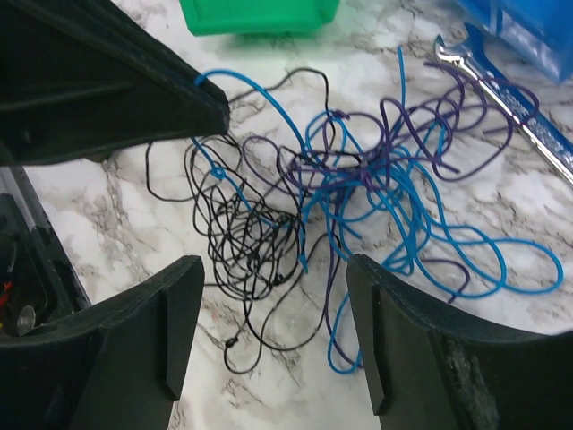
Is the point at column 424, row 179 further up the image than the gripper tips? yes
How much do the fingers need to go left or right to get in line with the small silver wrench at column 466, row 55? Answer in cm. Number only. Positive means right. +10.7
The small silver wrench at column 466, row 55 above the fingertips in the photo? yes
